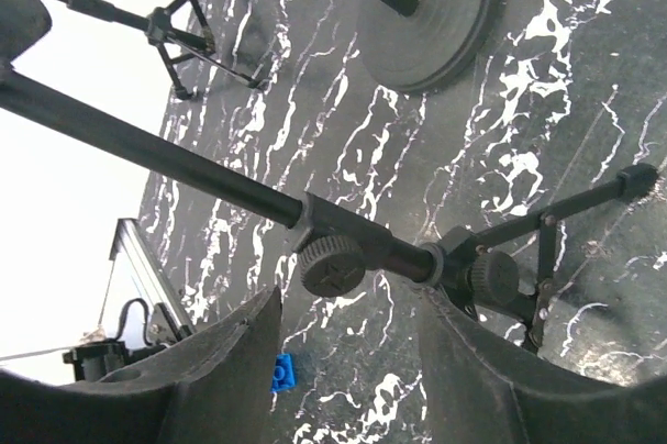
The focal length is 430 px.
With pixel x increasing to the right, is the black joint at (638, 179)'s x-coordinate minus the image centre's x positive or negative? -> Positive
Is the statement 'the black joint is to the right of the gripper, as the camera sees it' true or false? -> True
